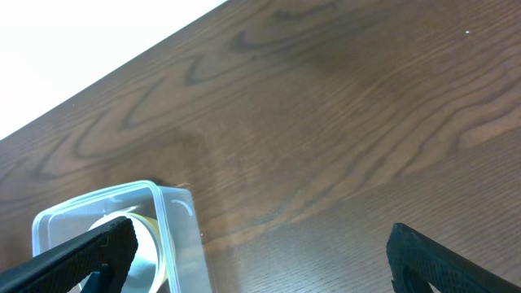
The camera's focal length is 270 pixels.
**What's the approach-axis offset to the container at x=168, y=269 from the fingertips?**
That'd be 118 millimeters.

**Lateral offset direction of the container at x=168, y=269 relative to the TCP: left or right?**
Should be left.

